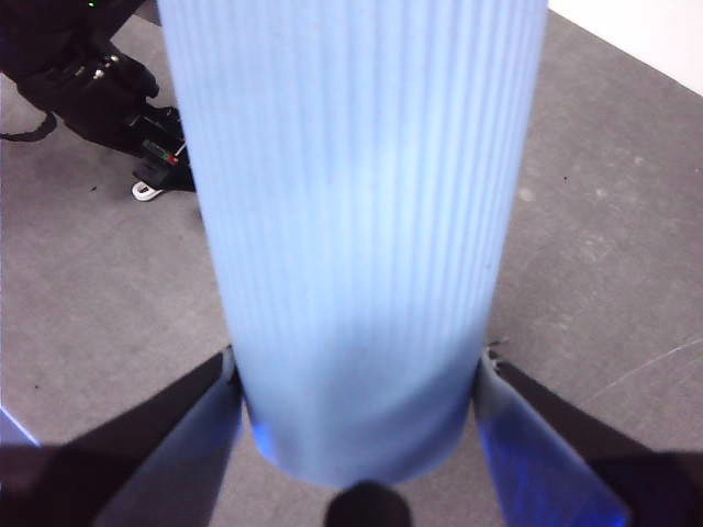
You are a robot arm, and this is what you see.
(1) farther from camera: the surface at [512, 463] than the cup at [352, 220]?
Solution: Yes.
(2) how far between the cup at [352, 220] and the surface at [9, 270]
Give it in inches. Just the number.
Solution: 15.6
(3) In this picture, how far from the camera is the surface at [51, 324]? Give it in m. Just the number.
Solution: 0.359
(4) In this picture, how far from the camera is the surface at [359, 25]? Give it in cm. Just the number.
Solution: 6.3
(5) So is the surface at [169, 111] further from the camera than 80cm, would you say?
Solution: No.
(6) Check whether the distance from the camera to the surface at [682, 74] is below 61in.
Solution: Yes.
